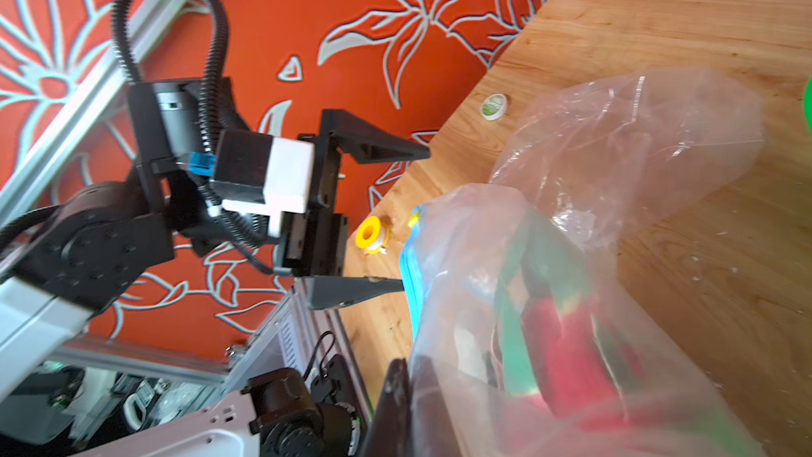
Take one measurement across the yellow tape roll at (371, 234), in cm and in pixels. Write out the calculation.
Real span ~ 6.3 cm
Opposite edges: (370, 216), (370, 254)
Span in pixels = 254 - 216 = 38 px
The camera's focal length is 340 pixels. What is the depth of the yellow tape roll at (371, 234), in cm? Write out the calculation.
Depth = focal length * real span / span in pixels = 340 * 6.3 / 38 = 56.4 cm
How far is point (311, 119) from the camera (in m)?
0.58
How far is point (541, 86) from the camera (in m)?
0.54
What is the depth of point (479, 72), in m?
0.70
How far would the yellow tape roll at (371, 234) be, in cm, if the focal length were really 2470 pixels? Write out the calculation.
Depth = focal length * real span / span in pixels = 2470 * 6.3 / 38 = 409.5 cm
